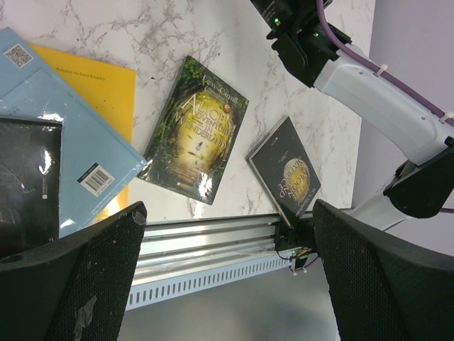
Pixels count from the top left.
To push the yellow book near column 104, row 84 closer to the green leafy-cover book near column 188, row 152, which way in the camera image should the gripper shove it, left or right?
Answer:
right
Trimming the image from the bottom edge upward, which of the green leafy-cover book near column 188, row 152 or the yellow book near column 104, row 84 stays visible longer?
Answer:
the yellow book
After img = np.fliplr(img), which side of the green leafy-cover book near column 188, row 152 is the yellow book near column 104, row 84 on, right or left?
Answer:
right
